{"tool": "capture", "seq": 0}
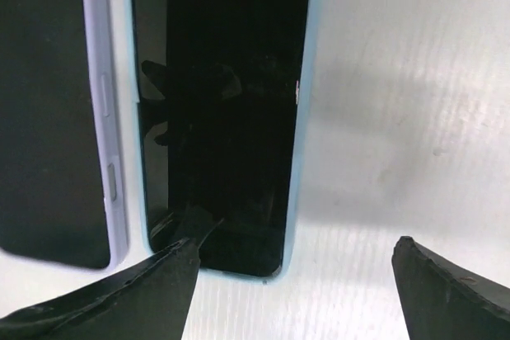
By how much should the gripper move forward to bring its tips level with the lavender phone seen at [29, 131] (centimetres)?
4.8 centimetres from the fingertips.
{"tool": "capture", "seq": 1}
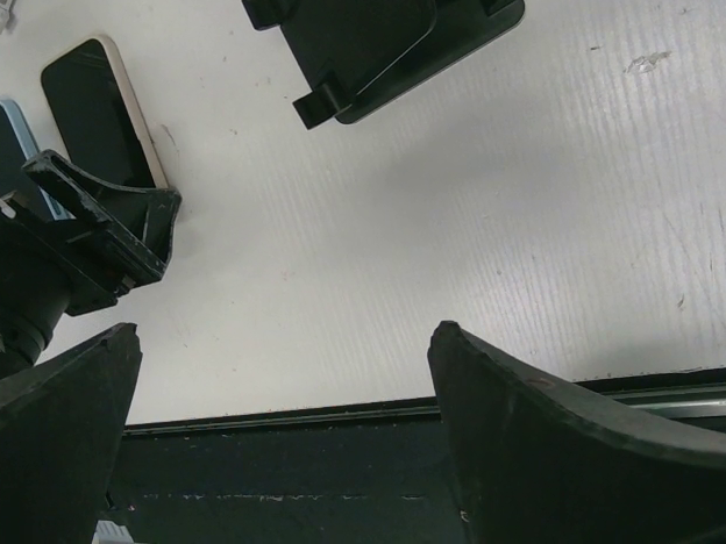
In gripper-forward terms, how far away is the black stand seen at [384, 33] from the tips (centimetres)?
Around 11.2 centimetres to go.
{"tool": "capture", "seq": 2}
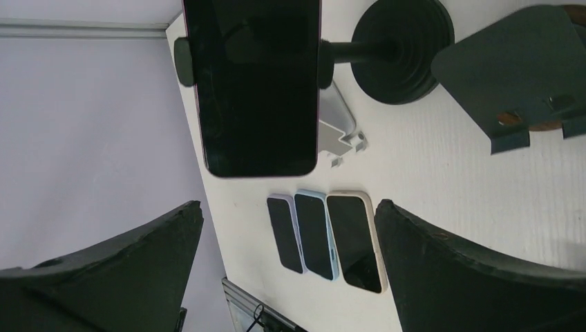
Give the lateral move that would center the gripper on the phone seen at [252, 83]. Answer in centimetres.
Roughly 2.2 centimetres left for the phone seen at [252, 83].
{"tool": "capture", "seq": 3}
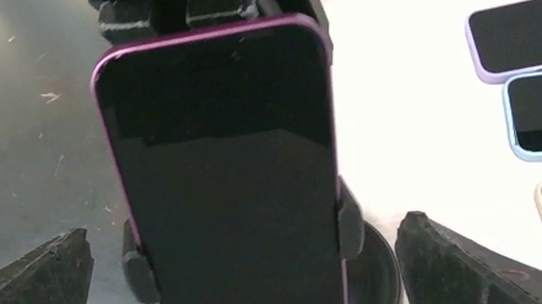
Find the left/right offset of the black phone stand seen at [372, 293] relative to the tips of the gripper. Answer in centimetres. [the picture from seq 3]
Approximately 9.2 centimetres right.
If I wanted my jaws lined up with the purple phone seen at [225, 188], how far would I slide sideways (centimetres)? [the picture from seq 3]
My estimate is 0.7 centimetres left.
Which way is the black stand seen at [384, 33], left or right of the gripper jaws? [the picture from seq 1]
The answer is right.
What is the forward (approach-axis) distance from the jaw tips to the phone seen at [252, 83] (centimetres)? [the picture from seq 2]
Roughly 6.3 centimetres ahead of the tips.
